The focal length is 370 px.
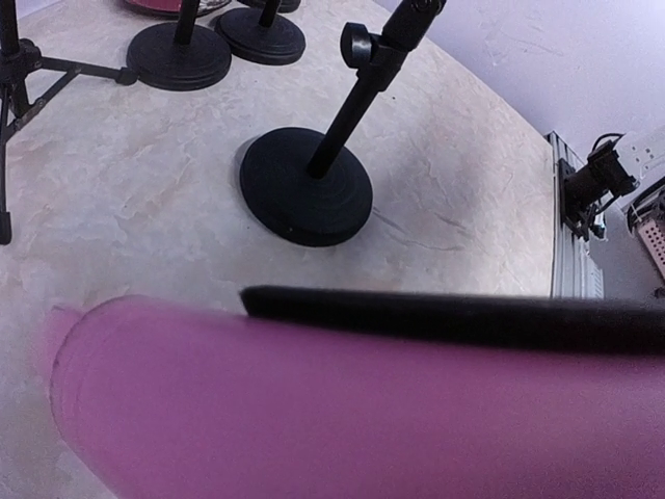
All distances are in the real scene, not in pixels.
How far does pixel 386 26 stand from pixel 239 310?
197 millimetres

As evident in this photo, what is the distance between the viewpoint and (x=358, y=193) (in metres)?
0.305

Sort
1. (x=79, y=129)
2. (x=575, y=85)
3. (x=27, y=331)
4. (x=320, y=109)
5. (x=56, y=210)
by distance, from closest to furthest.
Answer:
1. (x=27, y=331)
2. (x=56, y=210)
3. (x=79, y=129)
4. (x=320, y=109)
5. (x=575, y=85)

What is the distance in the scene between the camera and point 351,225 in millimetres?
291

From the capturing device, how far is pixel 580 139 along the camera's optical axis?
2.208 feet

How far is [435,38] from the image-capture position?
68.2 centimetres

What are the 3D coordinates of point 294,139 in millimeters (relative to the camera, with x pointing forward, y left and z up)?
(305, 34, 95)

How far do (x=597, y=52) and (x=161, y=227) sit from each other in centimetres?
79.9

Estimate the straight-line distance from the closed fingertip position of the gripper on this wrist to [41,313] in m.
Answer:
0.199

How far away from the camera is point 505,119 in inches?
22.80

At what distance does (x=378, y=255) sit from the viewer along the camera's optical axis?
12.02 inches

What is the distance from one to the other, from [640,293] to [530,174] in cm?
36.2

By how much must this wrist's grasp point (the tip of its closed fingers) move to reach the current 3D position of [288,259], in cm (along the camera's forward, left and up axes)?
(17.4, 3.4, 4.4)

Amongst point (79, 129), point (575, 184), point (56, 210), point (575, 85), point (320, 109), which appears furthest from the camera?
point (575, 85)

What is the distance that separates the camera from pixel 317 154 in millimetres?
274

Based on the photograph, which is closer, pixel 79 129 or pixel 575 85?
pixel 79 129

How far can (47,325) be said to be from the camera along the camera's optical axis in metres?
0.173

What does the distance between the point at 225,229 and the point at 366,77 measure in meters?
0.142

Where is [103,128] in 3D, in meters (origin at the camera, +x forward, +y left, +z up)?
(0.248, 0.188, 0.100)

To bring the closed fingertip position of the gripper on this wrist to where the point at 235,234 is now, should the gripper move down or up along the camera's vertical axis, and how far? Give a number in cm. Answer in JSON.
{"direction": "up", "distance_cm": 6.2}

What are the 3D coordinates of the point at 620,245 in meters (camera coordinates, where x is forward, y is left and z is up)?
(0.591, -0.586, 0.009)

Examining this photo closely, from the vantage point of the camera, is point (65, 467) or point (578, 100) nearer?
point (65, 467)

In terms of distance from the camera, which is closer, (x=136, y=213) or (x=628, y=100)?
(x=136, y=213)

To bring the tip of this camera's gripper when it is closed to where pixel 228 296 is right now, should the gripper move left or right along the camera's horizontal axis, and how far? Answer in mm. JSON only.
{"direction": "left", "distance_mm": 71}

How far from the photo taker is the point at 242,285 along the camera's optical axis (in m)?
0.244

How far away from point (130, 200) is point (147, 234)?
0.101 feet

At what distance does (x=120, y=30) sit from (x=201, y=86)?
0.454 ft
